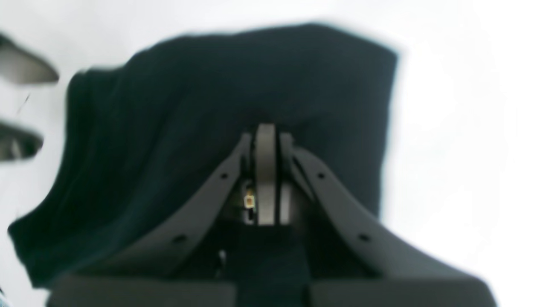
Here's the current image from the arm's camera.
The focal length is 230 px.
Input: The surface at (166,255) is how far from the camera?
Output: 0.051 m
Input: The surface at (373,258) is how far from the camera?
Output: 0.050 m
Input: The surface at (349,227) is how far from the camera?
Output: 0.059 m
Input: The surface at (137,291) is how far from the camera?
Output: 0.038 m
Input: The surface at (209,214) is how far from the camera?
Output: 0.065 m
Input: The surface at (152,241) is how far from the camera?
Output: 0.056 m
